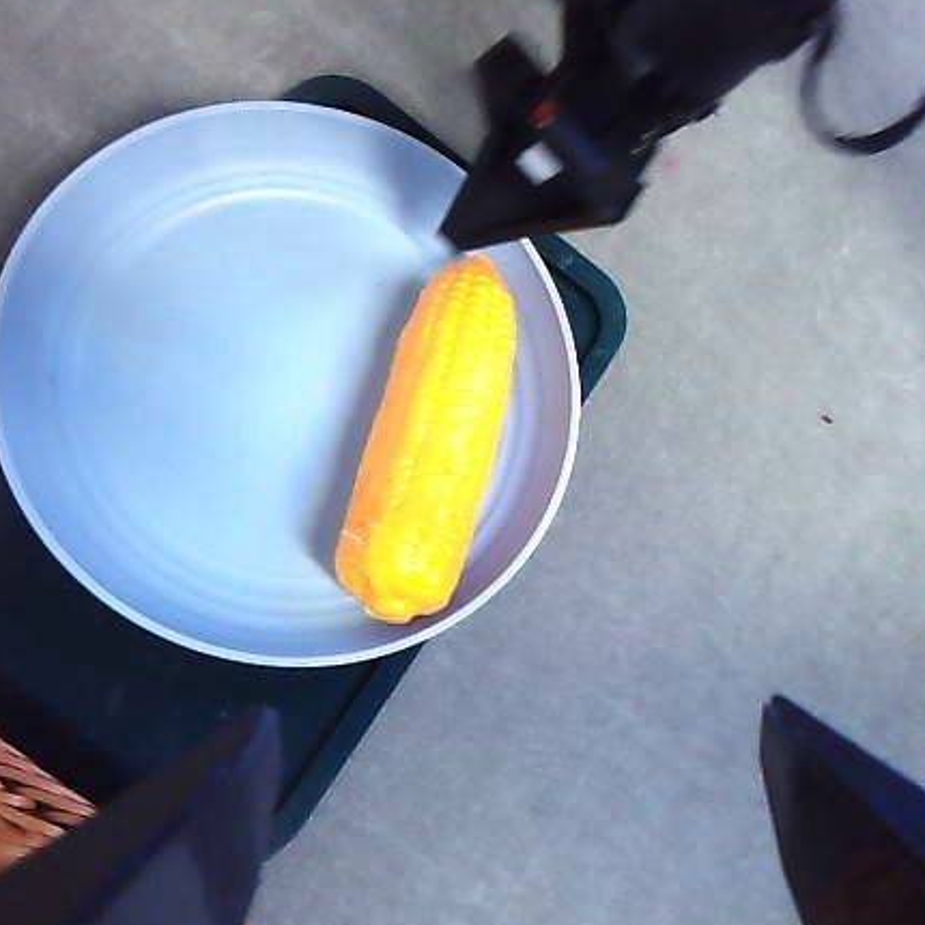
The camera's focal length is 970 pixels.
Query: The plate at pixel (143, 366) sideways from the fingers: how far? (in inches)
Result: 5.4 in left
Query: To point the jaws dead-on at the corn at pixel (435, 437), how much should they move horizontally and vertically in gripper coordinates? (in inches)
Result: 1.2 in left, then 1.1 in down
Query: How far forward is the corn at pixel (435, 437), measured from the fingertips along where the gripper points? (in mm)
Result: 216 mm
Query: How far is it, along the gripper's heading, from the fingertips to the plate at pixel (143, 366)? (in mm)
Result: 239 mm
